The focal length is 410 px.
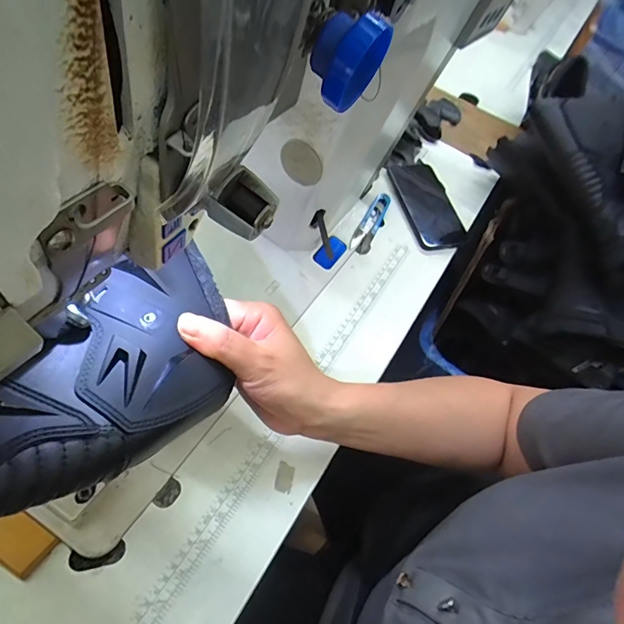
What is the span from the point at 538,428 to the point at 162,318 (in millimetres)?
301

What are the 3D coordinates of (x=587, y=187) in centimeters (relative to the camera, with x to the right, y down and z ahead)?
(33.7, -15.2, 50.0)

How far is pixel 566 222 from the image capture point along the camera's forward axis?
599mm

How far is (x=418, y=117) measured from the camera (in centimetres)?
70.6

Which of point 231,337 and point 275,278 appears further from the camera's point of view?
point 275,278

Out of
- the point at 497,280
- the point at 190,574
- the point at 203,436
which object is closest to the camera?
the point at 190,574

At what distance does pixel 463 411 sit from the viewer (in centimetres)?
36.1

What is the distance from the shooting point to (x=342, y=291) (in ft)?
1.68

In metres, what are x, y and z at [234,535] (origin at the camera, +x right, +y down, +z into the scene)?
(-0.068, 0.195, 0.358)

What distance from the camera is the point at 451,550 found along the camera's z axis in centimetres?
27.1

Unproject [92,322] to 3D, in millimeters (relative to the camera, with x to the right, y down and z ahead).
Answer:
(-124, 6, 232)

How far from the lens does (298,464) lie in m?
0.40

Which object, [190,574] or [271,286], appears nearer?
[190,574]

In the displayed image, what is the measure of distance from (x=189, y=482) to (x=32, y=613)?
139mm

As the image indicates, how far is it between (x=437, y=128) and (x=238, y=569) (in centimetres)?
72.6

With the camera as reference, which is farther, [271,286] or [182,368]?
[271,286]

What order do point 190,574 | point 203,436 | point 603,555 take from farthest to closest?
1. point 203,436
2. point 190,574
3. point 603,555

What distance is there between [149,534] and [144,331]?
0.21 m

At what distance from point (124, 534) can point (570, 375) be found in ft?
1.99

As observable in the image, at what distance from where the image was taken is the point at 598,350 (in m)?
0.54

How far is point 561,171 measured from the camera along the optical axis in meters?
0.52

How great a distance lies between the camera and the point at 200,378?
0.806 ft

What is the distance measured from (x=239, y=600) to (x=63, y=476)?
0.737 ft
